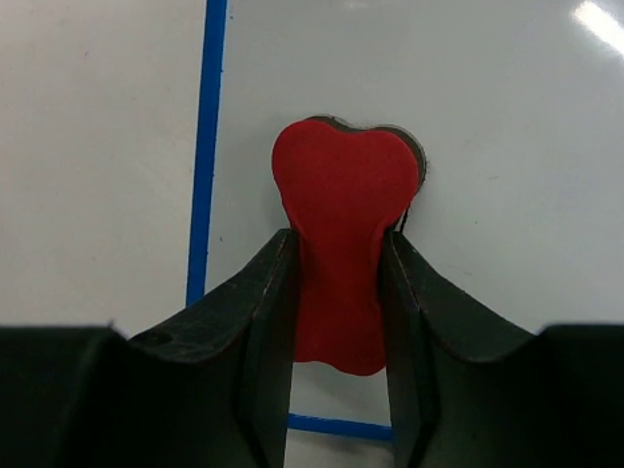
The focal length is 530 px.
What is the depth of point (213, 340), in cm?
7.2
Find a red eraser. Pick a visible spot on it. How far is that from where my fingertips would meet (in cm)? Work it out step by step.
Where the fingertips would meet: pixel (330, 234), depth ≈ 14.9 cm
Red eraser: pixel (344, 183), depth ≈ 13.2 cm
Forward = object depth - fingertip depth = 13.2 - 14.9 = -1.7 cm
Right of the fingertips ≈ 0.4 cm
Down from the fingertips ≈ -1.5 cm
Straight-line distance = √(forward² + right² + down²) = √((-1.7)² + 0.4² + (-1.5)²) = 2.3 cm
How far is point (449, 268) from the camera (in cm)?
16.4
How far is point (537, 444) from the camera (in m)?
0.035
